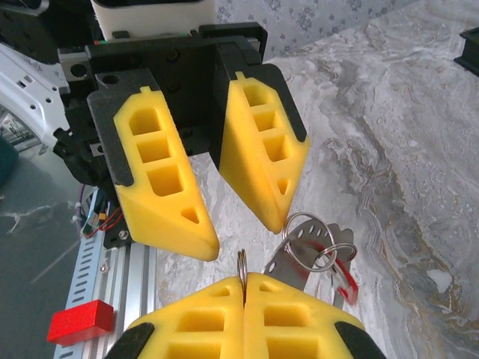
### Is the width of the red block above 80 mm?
No

